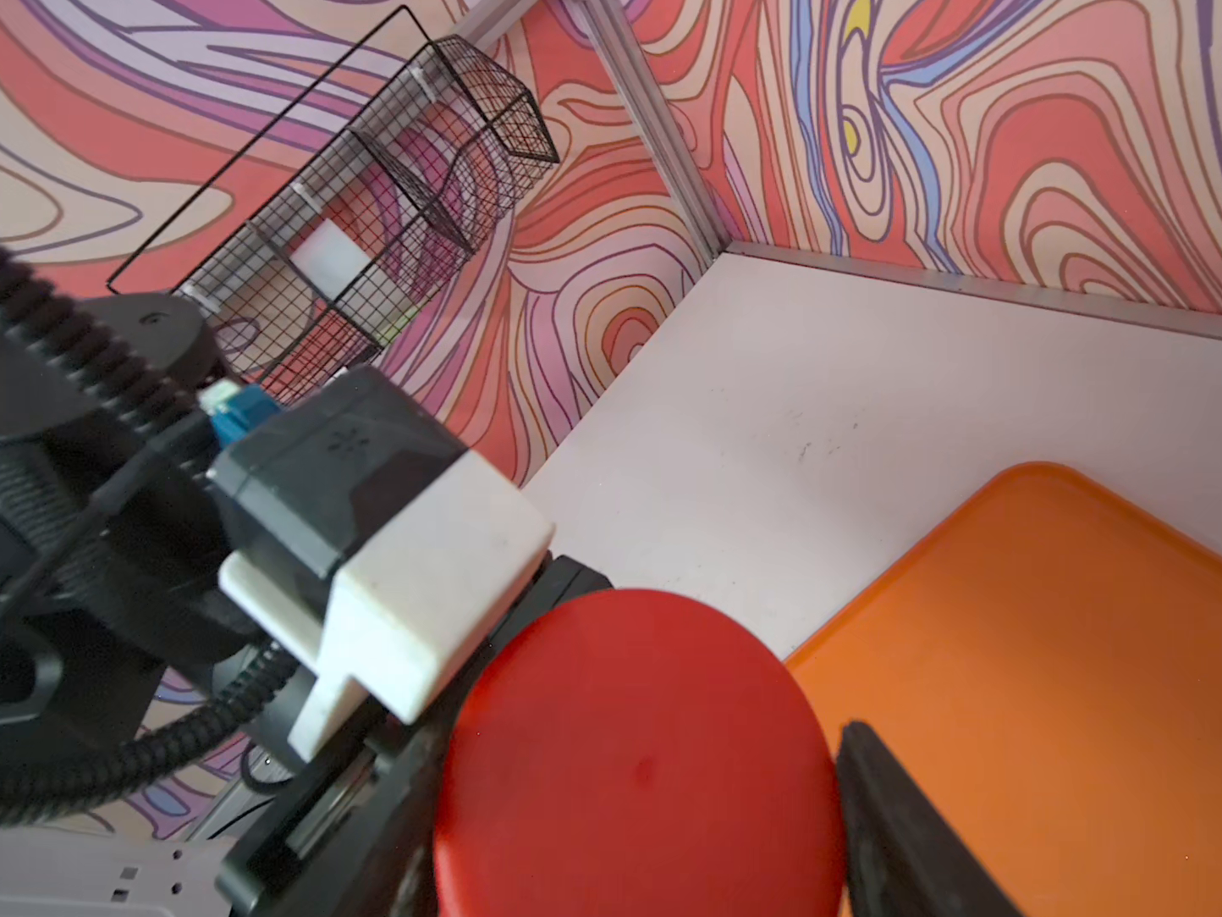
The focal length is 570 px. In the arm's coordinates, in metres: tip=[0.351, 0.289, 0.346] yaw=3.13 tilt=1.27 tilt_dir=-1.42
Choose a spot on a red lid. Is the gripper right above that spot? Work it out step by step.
Red lid: pixel (637, 812)
Where the gripper would land: (655, 757)
Gap right in the picture ≈ 0.003 m
Gap up in the picture ≈ -0.010 m
Picture right, in the arm's axes = (cos(yaw), sin(yaw)) = (cos(3.13), sin(3.13)) = (-1.000, 0.012)
Picture up, in the arm's axes = (-sin(yaw), cos(yaw)) = (-0.012, -1.000)
Move = gap right × picture right + gap up × picture up = 0.003 × (-1.000, 0.012) + (-0.010) × (-0.012, -1.000) = (-0.003, 0.010) m
New position = tip + move = (0.351, 0.289) + (-0.003, 0.010) = (0.348, 0.299) m
Distance to move = √((-0.003)² + 0.010²) = 0.010 m
Lined up (within 0.02 m)? 0.010 < 0.02, so yes
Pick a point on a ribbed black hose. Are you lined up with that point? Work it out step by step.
Ribbed black hose: pixel (101, 784)
Where the gripper would land: (655, 757)
Gap right in the picture ≈ -0.119 m
Gap up in the picture ≈ 0.003 m
Picture right, in the arm's axes = (cos(yaw), sin(yaw)) = (cos(3.13), sin(3.13)) = (-1.000, 0.012)
Picture up, in the arm's axes = (-sin(yaw), cos(yaw)) = (-0.012, -1.000)
Move = gap right × picture right + gap up × picture up = -0.119 × (-1.000, 0.012) + 0.003 × (-0.012, -1.000) = (0.119, -0.004) m
New position = tip + move = (0.351, 0.289) + (0.119, -0.004) = (0.470, 0.285) m
Distance to move = √(0.119² + (-0.004)²) = 0.119 m
Lined up (within 0.02 m)? 0.119 ≥ 0.02, so no
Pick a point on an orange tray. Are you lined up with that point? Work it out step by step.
Orange tray: pixel (1150, 735)
Where the gripper would land: (655, 757)
Gap right in the picture ≈ 0.137 m
Gap up in the picture ≈ 0.081 m
Picture right, in the arm's axes = (cos(yaw), sin(yaw)) = (cos(3.13), sin(3.13)) = (-1.000, 0.012)
Picture up, in the arm's axes = (-sin(yaw), cos(yaw)) = (-0.012, -1.000)
Move = gap right × picture right + gap up × picture up = 0.137 × (-1.000, 0.012) + 0.081 × (-0.012, -1.000) = (-0.138, -0.079) m
New position = tip + move = (0.351, 0.289) + (-0.138, -0.079) = (0.213, 0.210) m
Distance to move = √((-0.138)² + (-0.079)²) = 0.159 m
Lined up (within 0.02 m)? 0.159 ≥ 0.02, so no
